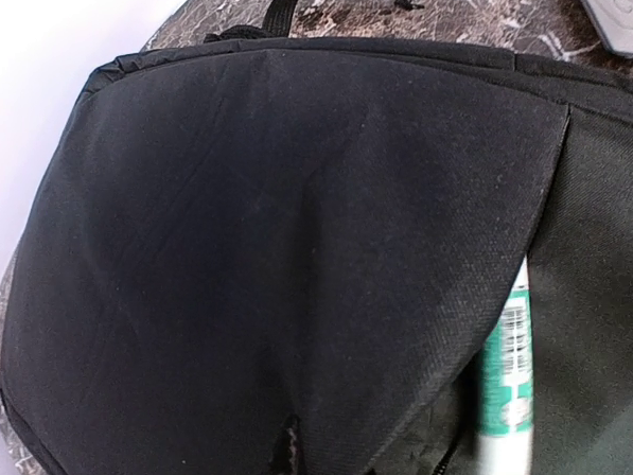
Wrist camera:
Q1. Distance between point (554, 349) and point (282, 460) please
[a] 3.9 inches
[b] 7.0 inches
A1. [a]

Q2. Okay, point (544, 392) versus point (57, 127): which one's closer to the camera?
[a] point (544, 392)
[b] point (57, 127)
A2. [a]

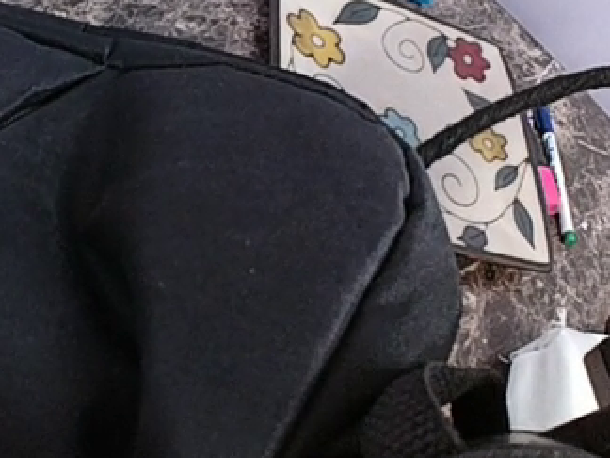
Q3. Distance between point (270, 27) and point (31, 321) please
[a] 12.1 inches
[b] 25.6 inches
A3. [a]

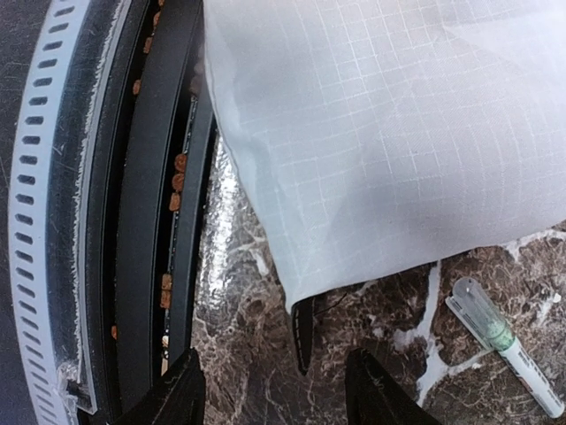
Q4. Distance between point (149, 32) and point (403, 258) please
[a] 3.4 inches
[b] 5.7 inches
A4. [b]

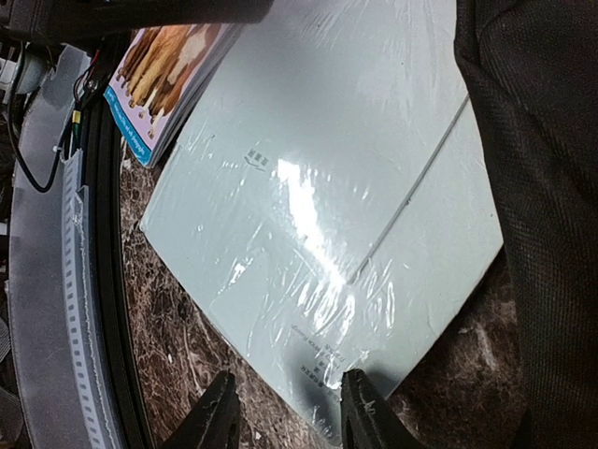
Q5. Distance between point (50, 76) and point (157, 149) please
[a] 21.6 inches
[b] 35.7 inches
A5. [a]

